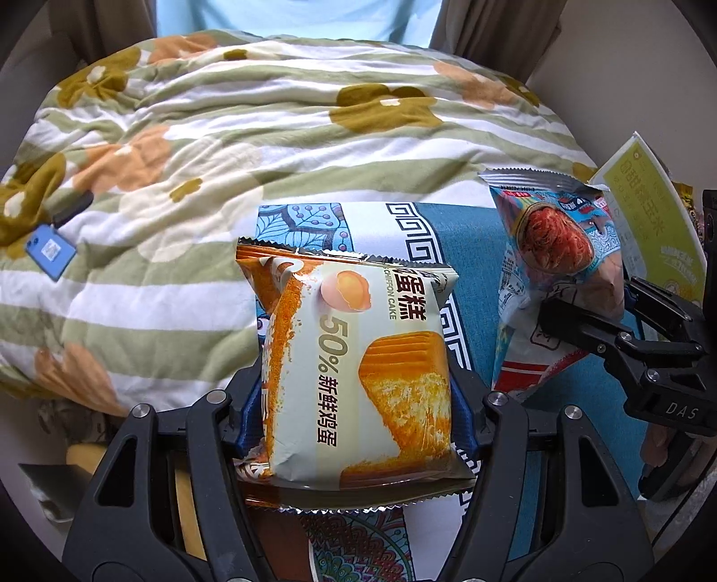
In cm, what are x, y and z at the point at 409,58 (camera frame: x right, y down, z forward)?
(15.6, -67.5, 65.5)

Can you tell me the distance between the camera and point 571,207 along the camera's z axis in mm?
104

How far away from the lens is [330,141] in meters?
0.481

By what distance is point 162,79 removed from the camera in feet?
1.573

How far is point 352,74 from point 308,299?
28.33 inches

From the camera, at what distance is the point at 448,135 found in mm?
525

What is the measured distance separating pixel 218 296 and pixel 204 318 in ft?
0.122

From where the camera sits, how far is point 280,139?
0.461m

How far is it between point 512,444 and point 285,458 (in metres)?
0.064

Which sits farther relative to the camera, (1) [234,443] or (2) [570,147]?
(2) [570,147]

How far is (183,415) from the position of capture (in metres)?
0.067

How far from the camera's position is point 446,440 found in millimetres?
74

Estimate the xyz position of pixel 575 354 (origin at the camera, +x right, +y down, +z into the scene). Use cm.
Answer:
(10.7, 3.9, 10.2)

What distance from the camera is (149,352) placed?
1.011ft

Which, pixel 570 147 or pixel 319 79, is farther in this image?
pixel 570 147

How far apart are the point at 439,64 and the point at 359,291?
36.56 inches

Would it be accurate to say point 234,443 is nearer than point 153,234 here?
Yes

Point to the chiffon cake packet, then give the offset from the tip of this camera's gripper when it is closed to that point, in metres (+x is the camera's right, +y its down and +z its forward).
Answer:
[358, 376], offset (0.000, -0.005, -0.051)
